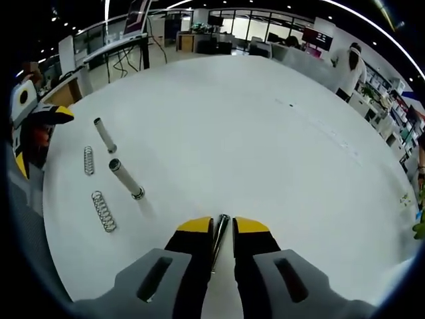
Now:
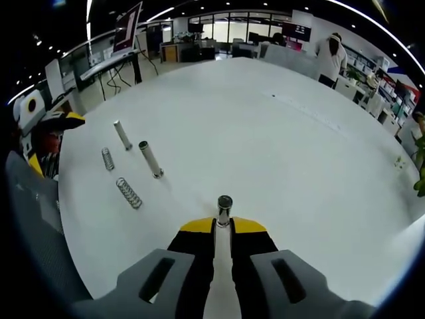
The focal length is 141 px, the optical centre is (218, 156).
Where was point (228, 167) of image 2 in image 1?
[225, 198]
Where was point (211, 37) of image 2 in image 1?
[230, 32]
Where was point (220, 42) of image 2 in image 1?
[239, 38]
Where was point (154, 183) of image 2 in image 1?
[132, 204]
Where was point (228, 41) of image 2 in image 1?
[246, 38]
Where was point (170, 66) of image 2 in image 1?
[184, 56]
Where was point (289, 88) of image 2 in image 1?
[307, 98]
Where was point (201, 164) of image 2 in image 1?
[191, 189]
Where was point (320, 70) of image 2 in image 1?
[338, 84]
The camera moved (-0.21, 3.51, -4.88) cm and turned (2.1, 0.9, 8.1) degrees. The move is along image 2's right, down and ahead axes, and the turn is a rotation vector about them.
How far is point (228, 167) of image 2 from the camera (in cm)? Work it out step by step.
In image 1: (225, 198)
Lens distortion: small
With the camera's turn undone = (225, 198) rotated by (-2.1, -0.9, -8.1) degrees = (229, 202)
Shift in y = 202 - 167 = 35 px
Pixels from centre = 202 - 156 = 46 px
Depth = (focal length * move down - pixels from centre * move ahead) / shift = (141 * 3.51 - 46 * (-4.88)) / 35 = (494.91 - (-224.48)) / 35 = 719.39 / 35 = 20.6 cm
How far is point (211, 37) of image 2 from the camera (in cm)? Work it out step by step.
In image 1: (230, 32)
Lens distortion: too large to triangulate
Depth by eye ~ 365.5 cm
